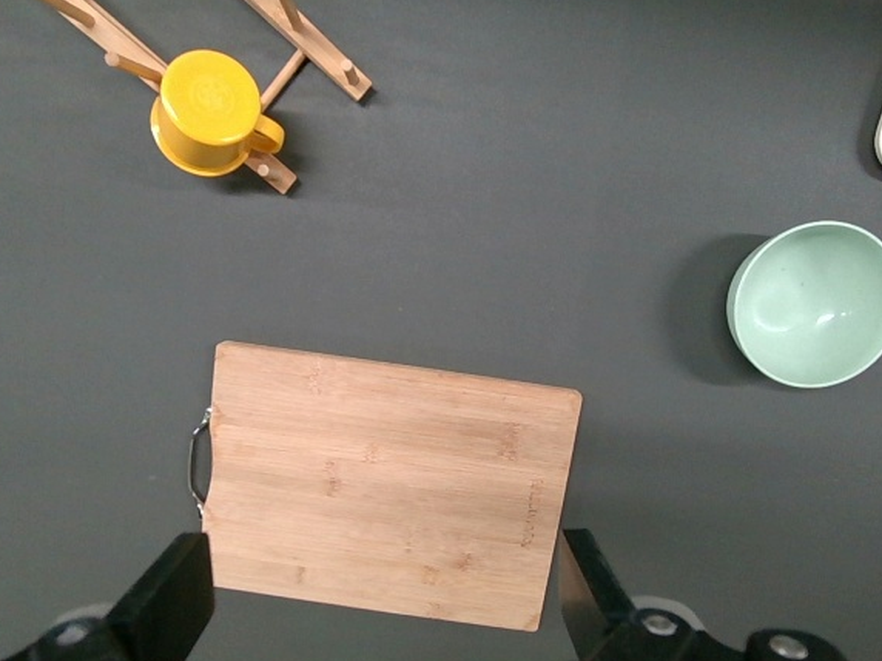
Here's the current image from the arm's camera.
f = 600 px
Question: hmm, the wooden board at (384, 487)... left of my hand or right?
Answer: left

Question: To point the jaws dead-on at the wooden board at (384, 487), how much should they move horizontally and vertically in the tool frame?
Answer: left 2.8cm, down 10.5cm

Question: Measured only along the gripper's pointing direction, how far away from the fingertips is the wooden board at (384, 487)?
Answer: ~38.1cm

